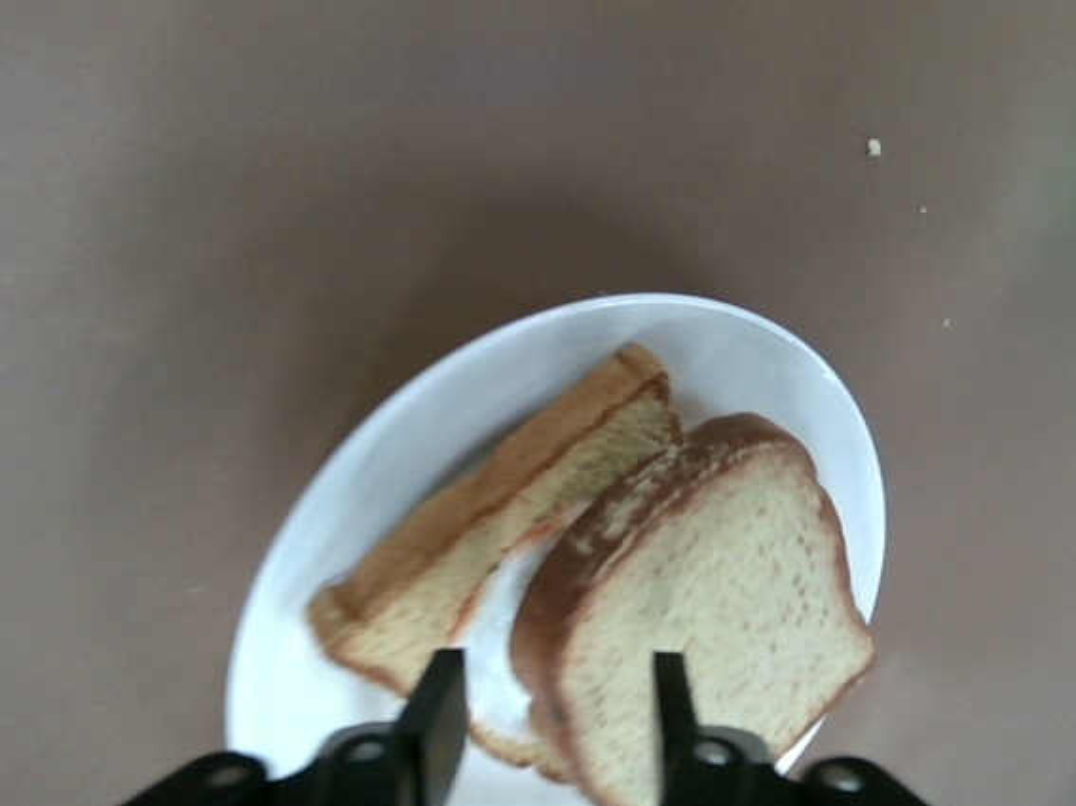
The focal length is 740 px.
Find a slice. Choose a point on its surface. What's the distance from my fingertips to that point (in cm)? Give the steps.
Where the fingertips would meet: at (563, 695), depth ≈ 16.4 cm
Slice: at (710, 558), depth ≈ 19.9 cm
Forward = object depth − fingertip depth = 19.9 − 16.4 = 3.5 cm
Right of the fingertips ≈ 3.8 cm
Down from the fingertips ≈ -2.4 cm
Distance = √(forward² + right² + down²) = √(3.5² + 3.8² + (-2.4)²) = 5.7 cm
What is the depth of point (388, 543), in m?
0.186
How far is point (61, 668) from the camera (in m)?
0.188
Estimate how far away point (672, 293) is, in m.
0.241
